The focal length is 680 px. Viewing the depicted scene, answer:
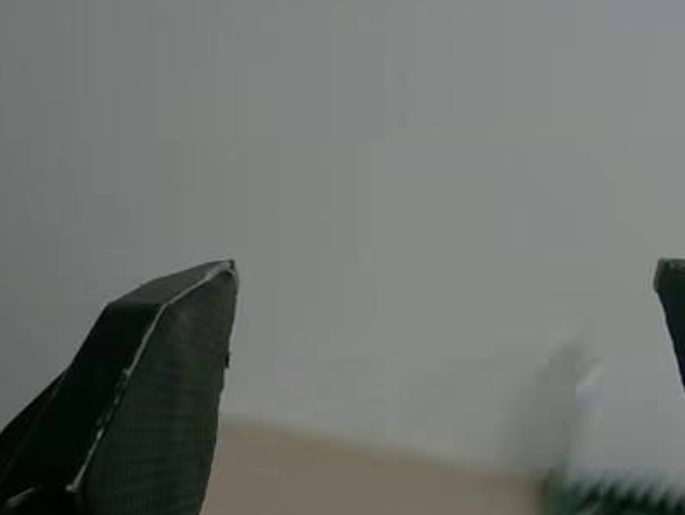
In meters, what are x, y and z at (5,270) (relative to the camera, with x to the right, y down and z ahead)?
(-0.398, 0.014, 0.816)

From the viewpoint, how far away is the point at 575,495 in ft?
2.294

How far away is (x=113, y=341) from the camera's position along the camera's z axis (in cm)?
7.2

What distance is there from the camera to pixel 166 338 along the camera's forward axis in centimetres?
7.7

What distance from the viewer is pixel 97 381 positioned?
2.64 inches

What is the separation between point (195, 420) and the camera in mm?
87

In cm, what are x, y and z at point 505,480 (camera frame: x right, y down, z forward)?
(18.0, 24.5, 73.9)

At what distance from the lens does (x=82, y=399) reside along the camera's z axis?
0.214ft

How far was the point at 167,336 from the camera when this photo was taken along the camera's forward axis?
0.078 m

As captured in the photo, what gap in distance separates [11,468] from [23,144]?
2.657 feet

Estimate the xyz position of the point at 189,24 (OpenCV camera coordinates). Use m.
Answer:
(-0.165, -0.254, 0.725)

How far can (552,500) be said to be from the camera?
692 mm

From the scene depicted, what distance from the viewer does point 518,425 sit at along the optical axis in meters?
0.716
